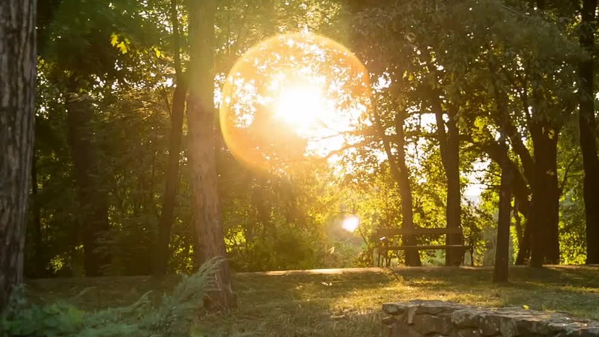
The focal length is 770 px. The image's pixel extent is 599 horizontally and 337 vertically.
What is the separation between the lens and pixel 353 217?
3963cm

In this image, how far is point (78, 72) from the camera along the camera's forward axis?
21.2 metres

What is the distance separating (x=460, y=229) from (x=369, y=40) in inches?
297

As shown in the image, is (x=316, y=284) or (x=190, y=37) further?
(x=316, y=284)

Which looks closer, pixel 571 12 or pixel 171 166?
pixel 171 166

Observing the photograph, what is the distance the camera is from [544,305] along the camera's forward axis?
11.2 m

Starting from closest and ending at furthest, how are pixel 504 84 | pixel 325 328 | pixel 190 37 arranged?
pixel 325 328, pixel 190 37, pixel 504 84

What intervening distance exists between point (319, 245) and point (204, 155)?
1806 cm

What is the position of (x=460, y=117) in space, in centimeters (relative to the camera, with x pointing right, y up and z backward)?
(371, 118, -1748)

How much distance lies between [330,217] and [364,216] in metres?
3.89

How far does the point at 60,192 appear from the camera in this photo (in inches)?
1029

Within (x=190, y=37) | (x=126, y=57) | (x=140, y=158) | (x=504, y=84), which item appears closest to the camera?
(x=190, y=37)

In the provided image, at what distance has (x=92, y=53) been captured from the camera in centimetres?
2002

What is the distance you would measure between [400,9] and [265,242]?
43.0ft

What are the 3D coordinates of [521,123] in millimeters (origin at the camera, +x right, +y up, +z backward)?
(5083, 1039, -17363)

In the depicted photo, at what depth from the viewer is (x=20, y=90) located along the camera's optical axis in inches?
253

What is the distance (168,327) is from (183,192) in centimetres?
2186

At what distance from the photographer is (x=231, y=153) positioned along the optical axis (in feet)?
91.6

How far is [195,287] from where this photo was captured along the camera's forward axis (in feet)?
17.4

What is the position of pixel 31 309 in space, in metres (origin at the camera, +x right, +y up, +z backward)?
(-1.93, -1.01, -5.61)

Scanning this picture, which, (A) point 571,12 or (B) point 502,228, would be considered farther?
(A) point 571,12

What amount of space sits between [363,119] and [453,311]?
65.0ft

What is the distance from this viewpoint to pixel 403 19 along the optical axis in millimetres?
15526
